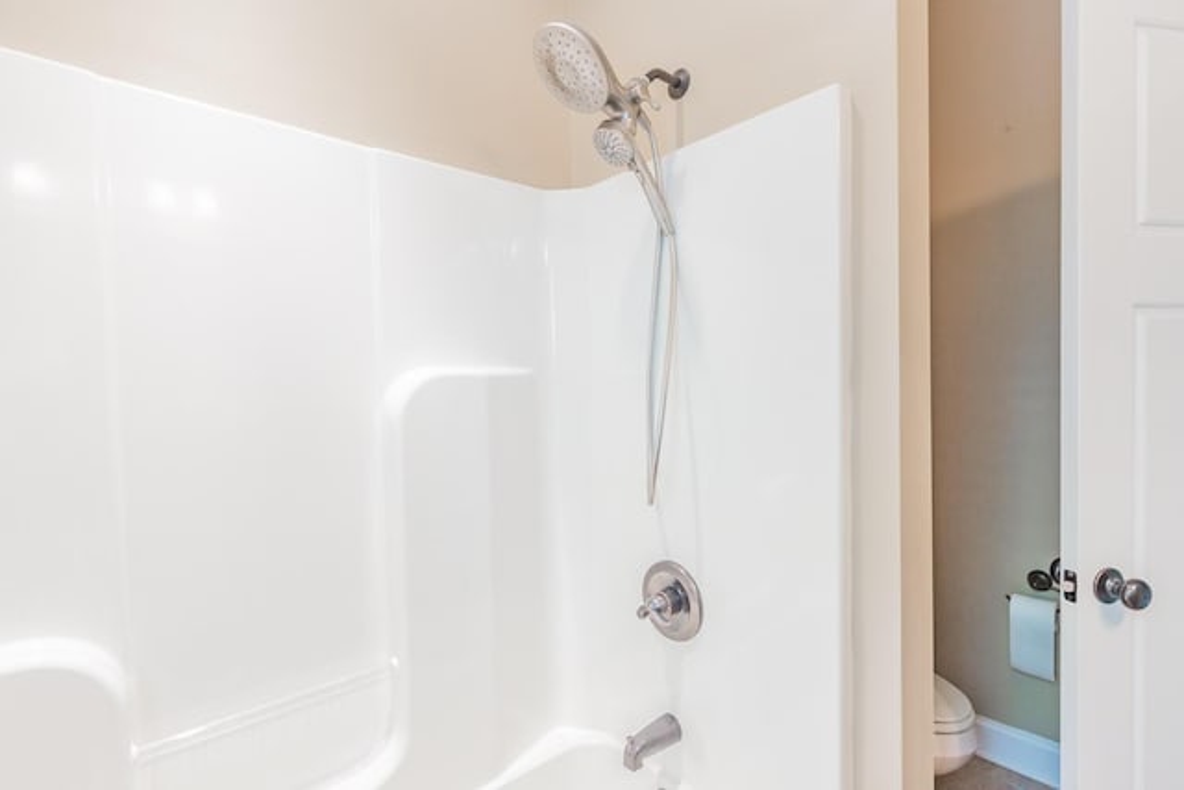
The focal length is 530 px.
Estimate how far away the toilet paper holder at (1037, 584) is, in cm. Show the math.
Edges: (1056, 556), (1056, 622)
True size ≈ 22.4 cm
Size in pixels = 622 - 556 = 66 px
Depth = focal length × true size / size in pixels = 530 × 22.4 / 66 = 179.9 cm
